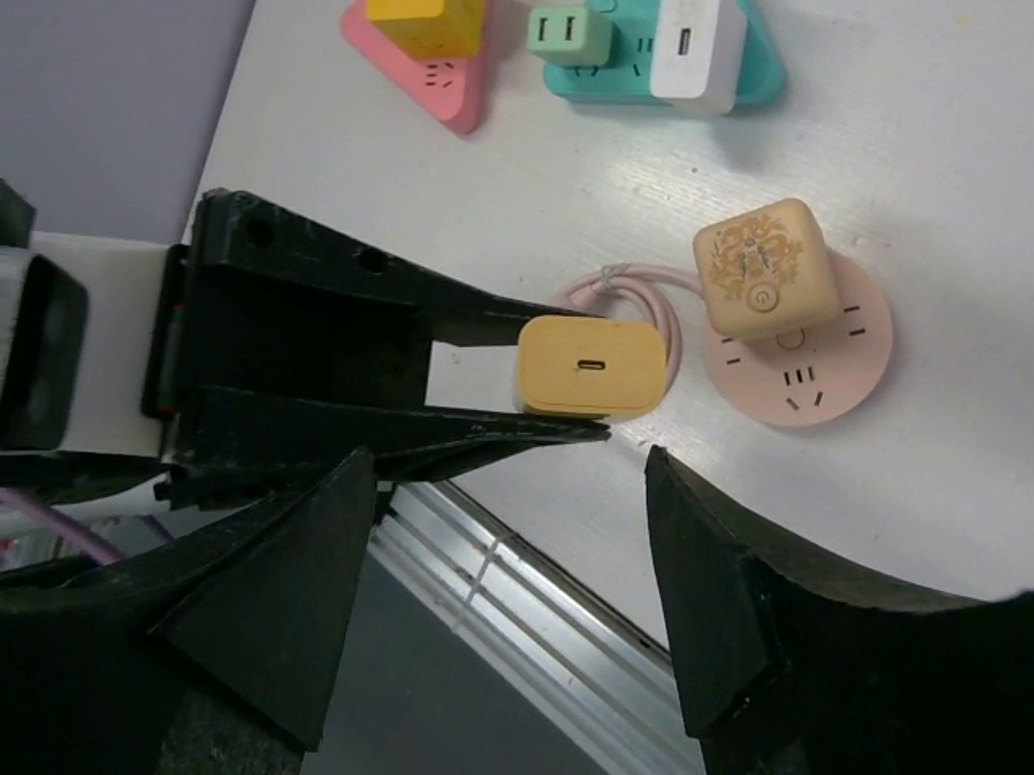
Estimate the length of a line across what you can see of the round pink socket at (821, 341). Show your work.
Physical span ≈ 9.6 cm
Endpoints: (727, 398), (886, 303)
Span in pixels = √((886 − 727)² + (398 − 303)²) = 185 px
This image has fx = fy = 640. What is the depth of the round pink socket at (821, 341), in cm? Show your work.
Depth = focal length × physical span ÷ span in pixels = 640 × 9.6 ÷ 185 = 33.2 cm
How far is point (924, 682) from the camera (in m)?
0.047
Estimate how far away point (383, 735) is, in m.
0.541
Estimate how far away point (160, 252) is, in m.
0.174
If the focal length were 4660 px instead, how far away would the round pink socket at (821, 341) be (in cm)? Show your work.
Depth = focal length × physical span ÷ span in pixels = 4660 × 9.6 ÷ 185 = 241.8 cm
